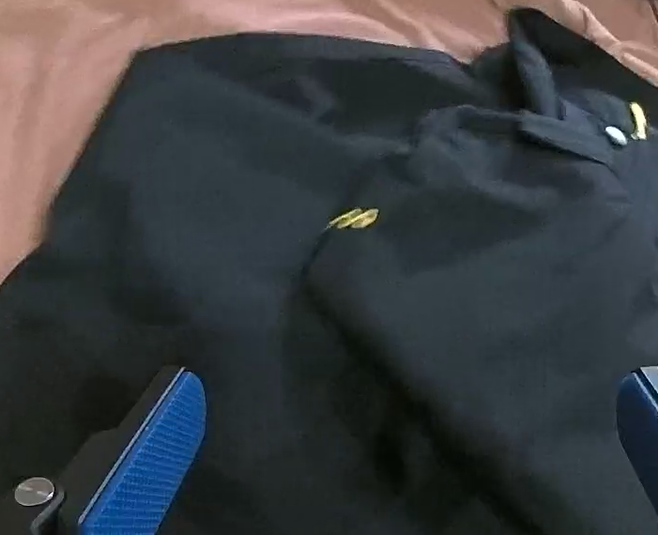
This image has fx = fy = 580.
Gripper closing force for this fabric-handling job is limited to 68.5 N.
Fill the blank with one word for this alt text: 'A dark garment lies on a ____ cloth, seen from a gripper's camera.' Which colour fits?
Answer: Pink
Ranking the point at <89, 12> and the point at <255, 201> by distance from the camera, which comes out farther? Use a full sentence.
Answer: Of the pair the point at <89, 12> and the point at <255, 201>, the one farther out is the point at <89, 12>.
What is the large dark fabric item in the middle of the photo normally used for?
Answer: Wearing as clothing
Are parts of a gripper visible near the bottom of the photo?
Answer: Yes, they are.
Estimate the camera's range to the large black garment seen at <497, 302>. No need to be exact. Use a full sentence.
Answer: The large black garment seen at <497, 302> appears at a camera distance of 24 centimetres.
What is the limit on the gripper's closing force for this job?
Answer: 68.5 N
